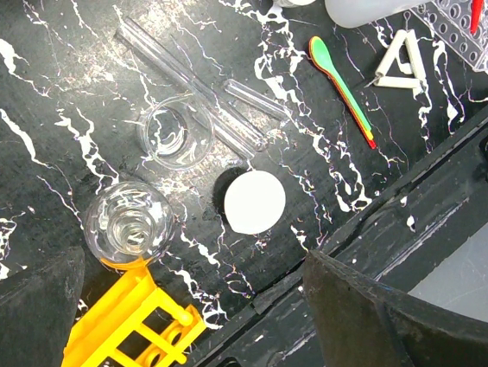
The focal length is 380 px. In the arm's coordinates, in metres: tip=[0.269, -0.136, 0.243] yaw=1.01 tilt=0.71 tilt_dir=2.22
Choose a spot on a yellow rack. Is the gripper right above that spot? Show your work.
Yellow rack: pixel (135, 298)
Spot straight below the gripper: (133, 188)
Error right in the picture ≈ -0.004 m
Error up in the picture ≈ -0.095 m
Picture right, in the arm's axes = (cos(yaw), sin(yaw)) = (cos(1.01), sin(1.01)) = (0.532, 0.847)
Picture up, in the arm's axes = (-sin(yaw), cos(yaw)) = (-0.847, 0.532)
Move = error right × picture right + error up × picture up = -0.004 × (0.532, 0.847) + (-0.095) × (-0.847, 0.532) = (0.078, -0.054) m
New position = tip + move = (0.269, -0.136) + (0.078, -0.054) = (0.347, -0.190) m
Length of the move = √(0.078² + (-0.054)²) = 0.095 m
Lined up (within 0.02 m)? 0.095 ≥ 0.02, so no
